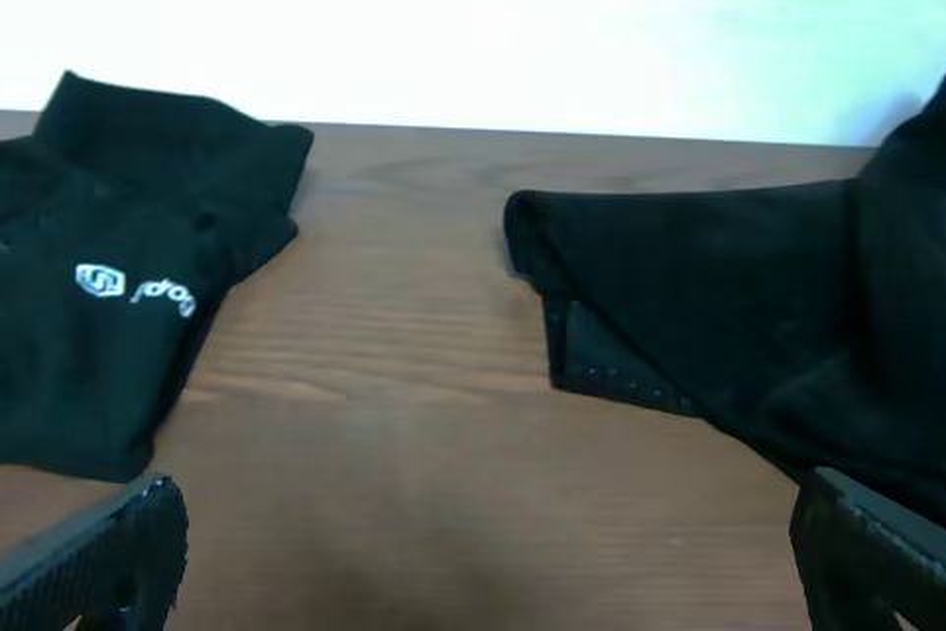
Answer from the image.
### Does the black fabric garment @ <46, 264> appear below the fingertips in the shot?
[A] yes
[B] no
B

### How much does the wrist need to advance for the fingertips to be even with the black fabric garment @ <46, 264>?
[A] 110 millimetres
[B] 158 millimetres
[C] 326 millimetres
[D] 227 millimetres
D

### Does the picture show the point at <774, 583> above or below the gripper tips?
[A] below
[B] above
A

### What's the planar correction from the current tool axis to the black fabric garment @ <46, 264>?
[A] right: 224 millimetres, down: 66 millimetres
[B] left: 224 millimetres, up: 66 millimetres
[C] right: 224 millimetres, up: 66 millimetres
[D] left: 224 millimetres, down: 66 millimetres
D

